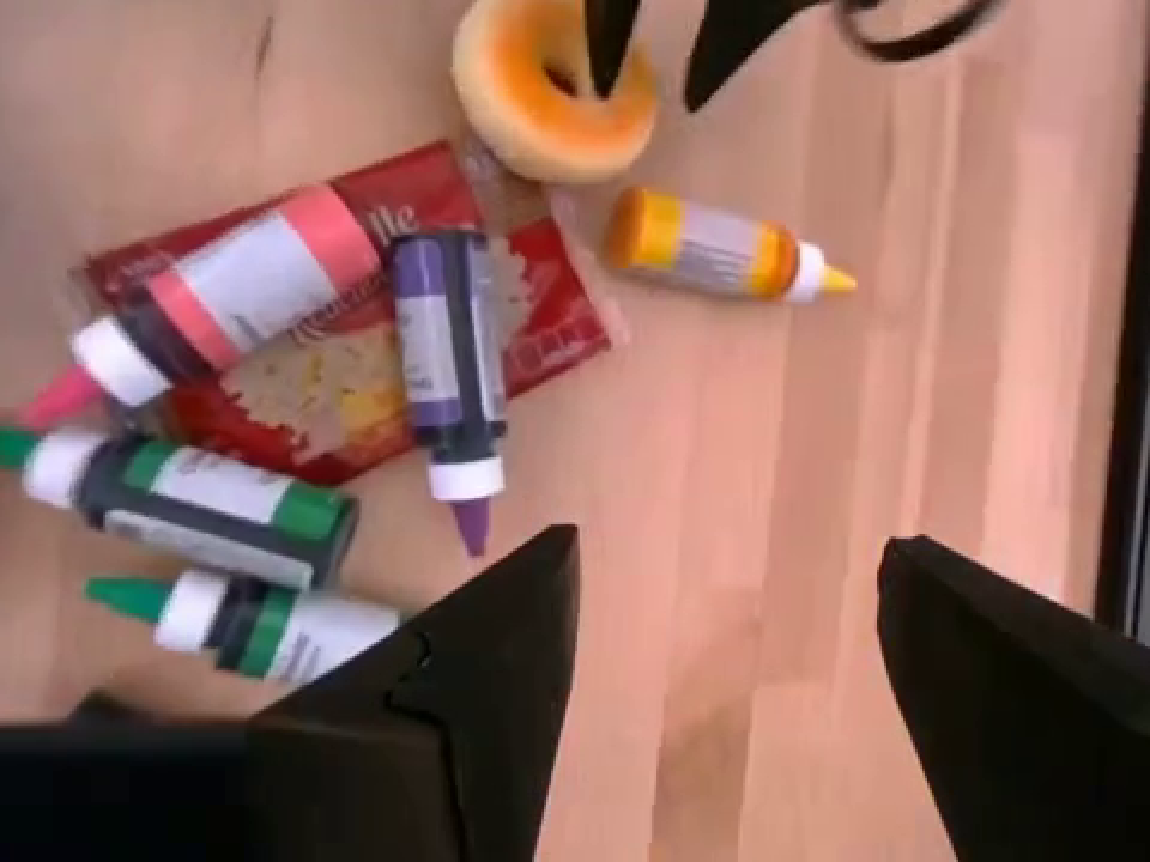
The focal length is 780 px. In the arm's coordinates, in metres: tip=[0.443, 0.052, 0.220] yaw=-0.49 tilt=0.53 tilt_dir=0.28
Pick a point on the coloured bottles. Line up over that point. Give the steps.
Coloured bottles: at (214, 501)
Going straight down, the gripper lands at: (489, 479)
Gap right in the image: about -0.089 m
Gap up in the image: about -0.005 m
Image right, in the arm's axes = (cos(yaw), sin(yaw)) = (cos(-0.49), sin(-0.49)) = (0.882, -0.471)
Image up, in the arm's axes = (-sin(yaw), cos(yaw)) = (0.471, 0.882)
Move = gap right * image right + gap up * image up = -0.089 * (0.882, -0.471) + (-0.005) * (0.471, 0.882) = (-0.081, 0.038) m
Goal = tip + move = (0.443, 0.052) + (-0.081, 0.038) = (0.362, 0.090) m
Length of the move = sqrt((-0.081)^2 + 0.038^2) = 0.089 m
Lined up already (within 0.02 m)? 0.089 >= 0.02, so no
